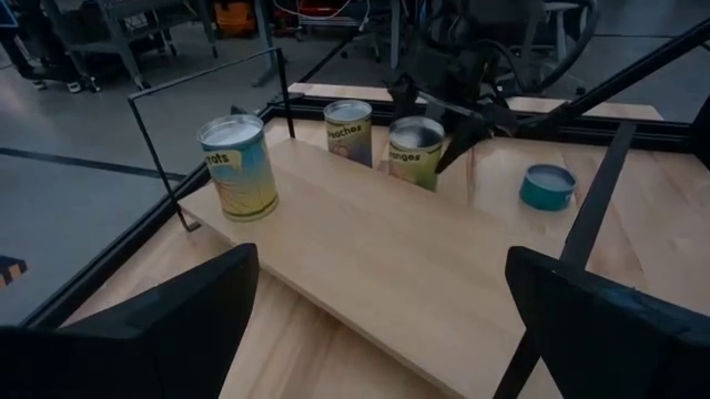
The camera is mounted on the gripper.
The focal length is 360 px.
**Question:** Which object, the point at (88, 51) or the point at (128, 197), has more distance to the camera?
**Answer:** point at (88, 51)

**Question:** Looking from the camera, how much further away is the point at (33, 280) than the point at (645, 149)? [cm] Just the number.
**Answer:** 100.5

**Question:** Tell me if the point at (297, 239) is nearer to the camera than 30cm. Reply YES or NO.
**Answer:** NO

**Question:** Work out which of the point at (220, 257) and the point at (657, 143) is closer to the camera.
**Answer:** point at (220, 257)

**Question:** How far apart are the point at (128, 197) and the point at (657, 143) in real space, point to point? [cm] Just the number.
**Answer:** 233.2

